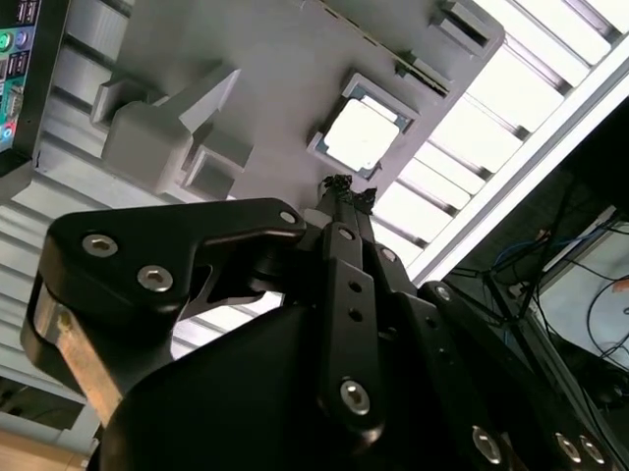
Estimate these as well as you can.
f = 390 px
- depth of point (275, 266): 4 in
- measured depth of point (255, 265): 4 in
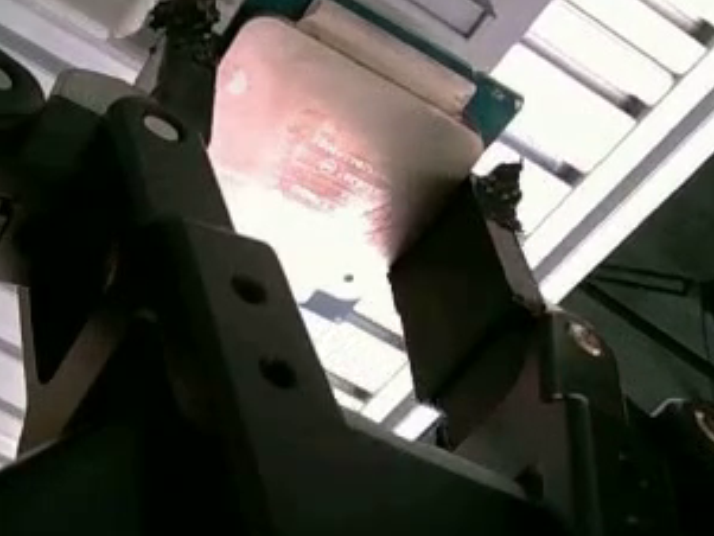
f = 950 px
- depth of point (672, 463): 4 in
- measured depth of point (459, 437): 5 in
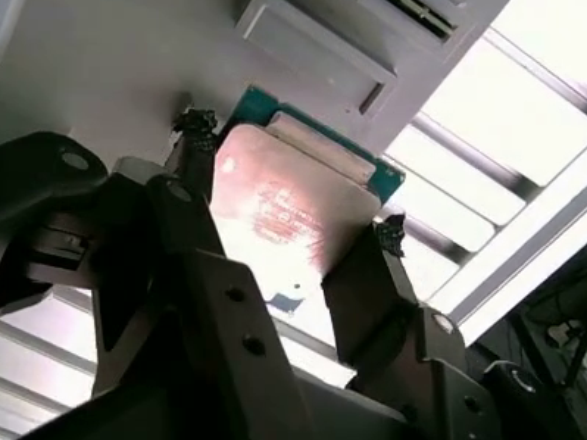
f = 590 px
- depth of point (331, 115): 9 in
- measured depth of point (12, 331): 11 in
